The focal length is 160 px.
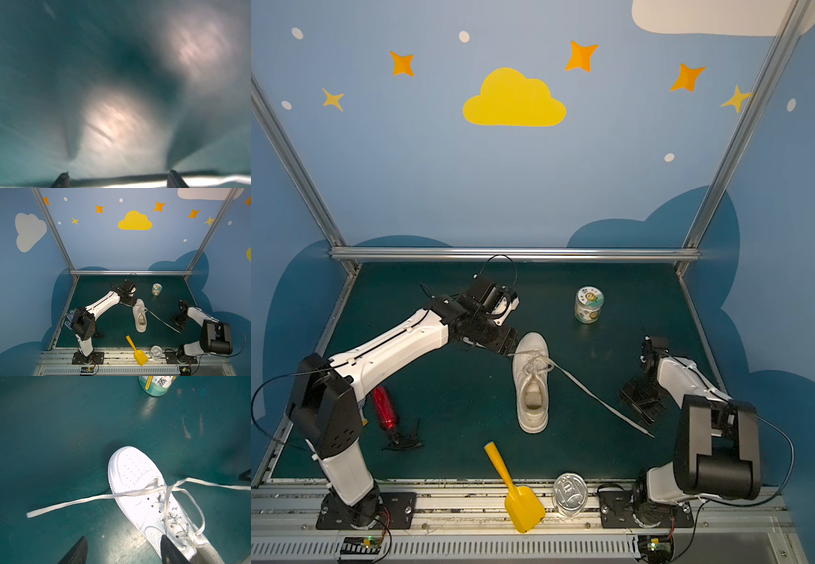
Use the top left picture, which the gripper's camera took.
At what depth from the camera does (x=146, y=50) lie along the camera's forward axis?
0.07 m

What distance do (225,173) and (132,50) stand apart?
9.1cm

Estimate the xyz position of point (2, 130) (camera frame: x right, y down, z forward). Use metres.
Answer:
(-0.072, 0.020, 0.091)

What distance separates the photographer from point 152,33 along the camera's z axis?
6.2cm

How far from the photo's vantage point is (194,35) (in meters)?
0.06

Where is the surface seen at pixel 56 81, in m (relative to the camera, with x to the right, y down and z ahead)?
(-0.032, -0.006, 0.073)

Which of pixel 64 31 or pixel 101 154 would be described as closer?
pixel 64 31

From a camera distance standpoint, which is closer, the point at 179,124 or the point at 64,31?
the point at 64,31

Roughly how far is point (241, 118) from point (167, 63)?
0.149 feet

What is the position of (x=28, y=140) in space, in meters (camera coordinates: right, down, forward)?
(-0.058, 0.026, 0.095)

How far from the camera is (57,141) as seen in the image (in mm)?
94

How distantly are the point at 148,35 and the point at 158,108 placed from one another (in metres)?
0.03

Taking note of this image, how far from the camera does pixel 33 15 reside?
0.194 feet

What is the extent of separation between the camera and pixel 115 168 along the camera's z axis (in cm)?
10.5

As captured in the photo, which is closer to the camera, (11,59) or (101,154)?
(11,59)

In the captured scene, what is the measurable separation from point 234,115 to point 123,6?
6.9 cm

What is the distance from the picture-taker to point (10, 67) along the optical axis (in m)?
0.07

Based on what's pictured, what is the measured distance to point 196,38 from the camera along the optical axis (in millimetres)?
63

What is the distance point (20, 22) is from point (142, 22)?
0.05 metres

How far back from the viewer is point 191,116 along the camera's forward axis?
8.2cm
